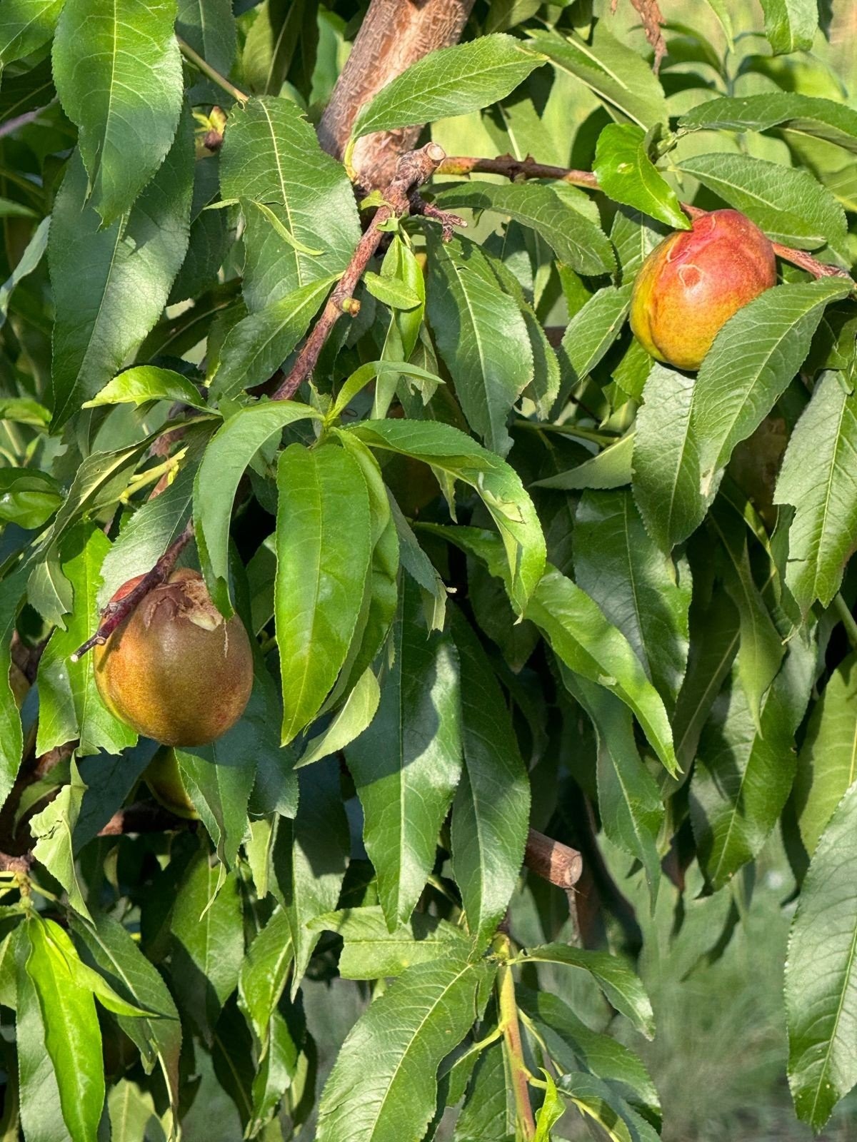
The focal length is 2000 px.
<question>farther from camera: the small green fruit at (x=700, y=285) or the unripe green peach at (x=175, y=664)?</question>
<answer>The small green fruit</answer>
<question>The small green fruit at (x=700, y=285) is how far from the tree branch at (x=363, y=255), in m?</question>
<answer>Approximately 0.128 m</answer>
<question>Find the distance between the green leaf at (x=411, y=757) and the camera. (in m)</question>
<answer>Approximately 0.672 m</answer>
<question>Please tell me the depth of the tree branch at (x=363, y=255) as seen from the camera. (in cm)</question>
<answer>Approximately 60.1 cm</answer>
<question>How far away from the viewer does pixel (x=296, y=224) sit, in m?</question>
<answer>Approximately 0.656 m</answer>
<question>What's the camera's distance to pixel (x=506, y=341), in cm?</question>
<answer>Approximately 68.0 cm</answer>
